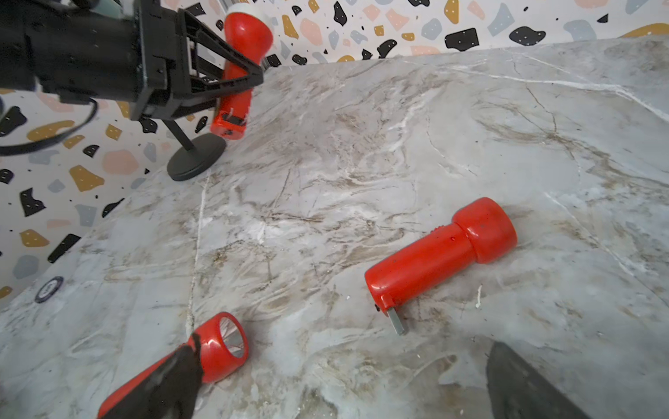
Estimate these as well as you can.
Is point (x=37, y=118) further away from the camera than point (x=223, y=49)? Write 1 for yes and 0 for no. 1
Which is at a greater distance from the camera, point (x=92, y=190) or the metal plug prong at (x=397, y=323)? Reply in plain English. Comparing how far point (x=92, y=190) and the metal plug prong at (x=397, y=323) are from the camera, the farther is point (x=92, y=190).
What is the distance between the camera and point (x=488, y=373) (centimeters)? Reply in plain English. From where the picture was taken, point (x=488, y=373) is about 9.7 centimetres away.
